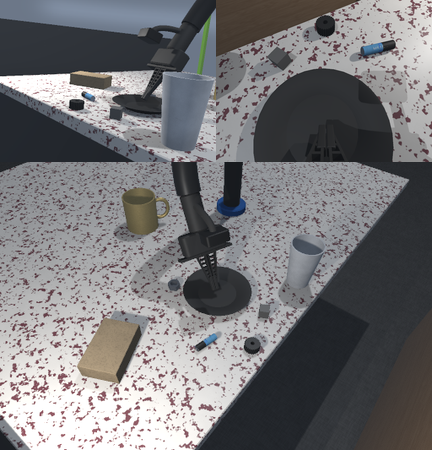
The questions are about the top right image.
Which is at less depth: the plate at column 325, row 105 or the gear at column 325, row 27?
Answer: the plate
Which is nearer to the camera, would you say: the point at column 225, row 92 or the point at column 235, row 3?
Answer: the point at column 225, row 92
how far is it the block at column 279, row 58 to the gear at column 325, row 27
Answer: 8.9 cm
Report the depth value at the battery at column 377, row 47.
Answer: 16.9 cm
